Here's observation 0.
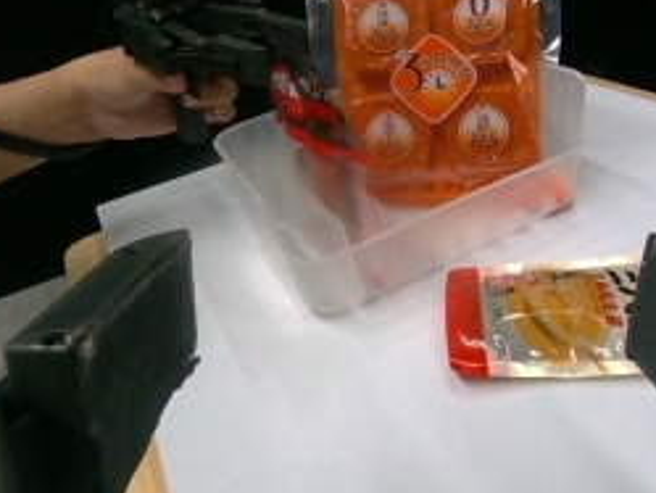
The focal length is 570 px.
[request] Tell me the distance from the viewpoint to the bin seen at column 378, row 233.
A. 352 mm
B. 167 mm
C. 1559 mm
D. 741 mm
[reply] A
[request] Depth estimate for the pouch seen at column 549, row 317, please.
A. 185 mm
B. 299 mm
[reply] B
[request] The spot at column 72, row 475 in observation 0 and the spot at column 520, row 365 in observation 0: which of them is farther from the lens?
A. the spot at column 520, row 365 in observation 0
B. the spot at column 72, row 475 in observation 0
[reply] A
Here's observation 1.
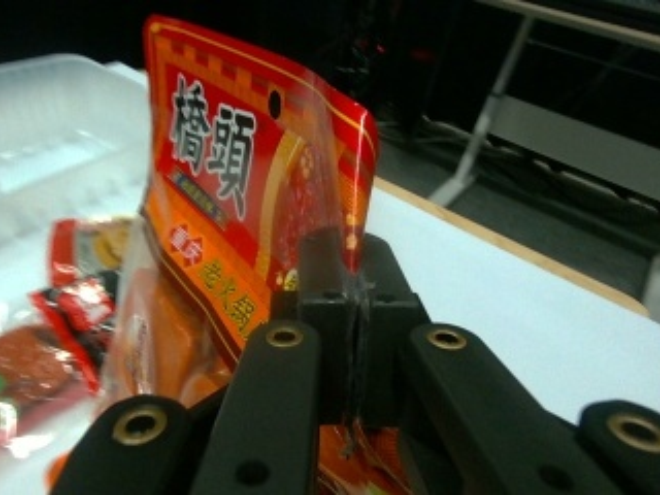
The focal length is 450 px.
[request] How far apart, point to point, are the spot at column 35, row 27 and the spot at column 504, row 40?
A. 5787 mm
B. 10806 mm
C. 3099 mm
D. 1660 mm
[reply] D
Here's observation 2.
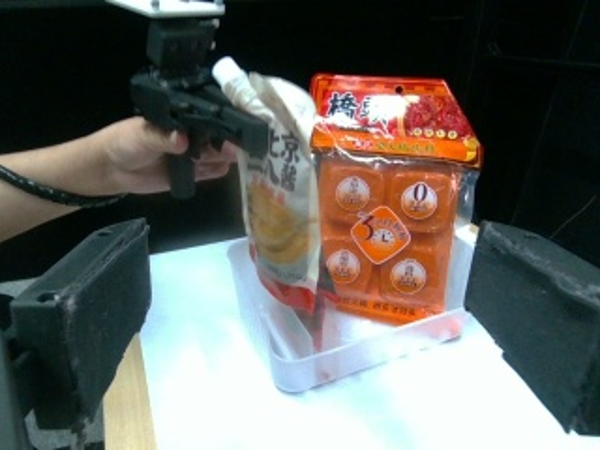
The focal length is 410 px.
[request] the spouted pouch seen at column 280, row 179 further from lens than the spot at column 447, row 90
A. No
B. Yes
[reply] A
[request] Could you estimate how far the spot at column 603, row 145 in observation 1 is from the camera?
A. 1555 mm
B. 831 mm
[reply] A
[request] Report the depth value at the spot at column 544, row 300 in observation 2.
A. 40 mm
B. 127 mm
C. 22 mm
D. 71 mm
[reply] D
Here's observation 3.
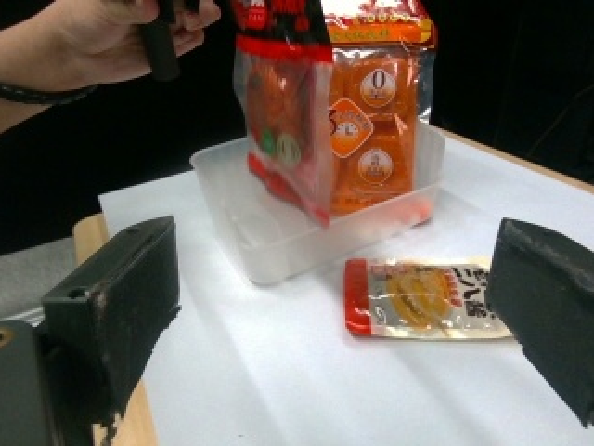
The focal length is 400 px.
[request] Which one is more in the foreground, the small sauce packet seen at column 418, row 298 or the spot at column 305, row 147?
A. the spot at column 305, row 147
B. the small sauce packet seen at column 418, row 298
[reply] A
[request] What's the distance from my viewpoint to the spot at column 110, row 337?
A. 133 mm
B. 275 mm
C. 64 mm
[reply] C
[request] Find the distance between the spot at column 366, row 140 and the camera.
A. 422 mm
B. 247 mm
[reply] A
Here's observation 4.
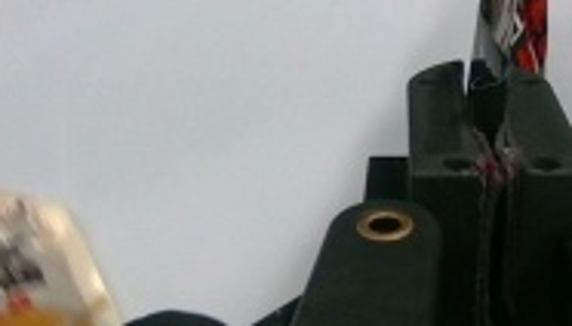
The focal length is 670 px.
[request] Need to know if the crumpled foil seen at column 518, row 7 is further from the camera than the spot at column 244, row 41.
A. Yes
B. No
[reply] B
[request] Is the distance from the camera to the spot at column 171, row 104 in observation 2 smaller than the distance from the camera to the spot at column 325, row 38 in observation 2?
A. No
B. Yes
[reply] B
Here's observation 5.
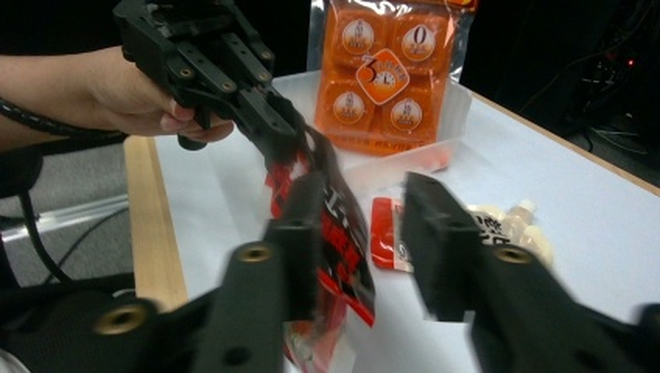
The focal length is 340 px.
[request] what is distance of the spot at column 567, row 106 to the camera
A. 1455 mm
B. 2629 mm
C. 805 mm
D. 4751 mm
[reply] A
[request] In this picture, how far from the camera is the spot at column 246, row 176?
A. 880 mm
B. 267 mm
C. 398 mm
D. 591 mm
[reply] C
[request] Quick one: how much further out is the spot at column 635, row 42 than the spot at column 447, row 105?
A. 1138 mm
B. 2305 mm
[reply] A
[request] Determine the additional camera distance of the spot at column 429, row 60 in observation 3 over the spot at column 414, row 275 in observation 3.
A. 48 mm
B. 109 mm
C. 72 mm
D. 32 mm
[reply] C
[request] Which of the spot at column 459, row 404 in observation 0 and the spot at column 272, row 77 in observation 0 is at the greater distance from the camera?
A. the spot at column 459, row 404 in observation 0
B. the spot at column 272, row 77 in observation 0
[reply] B
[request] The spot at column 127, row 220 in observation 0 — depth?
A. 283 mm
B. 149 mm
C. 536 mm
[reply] C
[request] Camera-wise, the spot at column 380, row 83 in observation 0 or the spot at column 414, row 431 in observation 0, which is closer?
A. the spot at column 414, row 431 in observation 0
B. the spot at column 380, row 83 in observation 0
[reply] A
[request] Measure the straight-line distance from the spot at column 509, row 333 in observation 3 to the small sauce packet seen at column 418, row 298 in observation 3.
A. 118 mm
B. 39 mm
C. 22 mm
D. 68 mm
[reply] D
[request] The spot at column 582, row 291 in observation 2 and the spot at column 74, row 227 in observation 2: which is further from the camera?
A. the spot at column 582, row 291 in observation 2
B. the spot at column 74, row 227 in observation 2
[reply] B
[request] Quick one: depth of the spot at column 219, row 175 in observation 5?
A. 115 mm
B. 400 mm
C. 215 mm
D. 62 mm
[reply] B
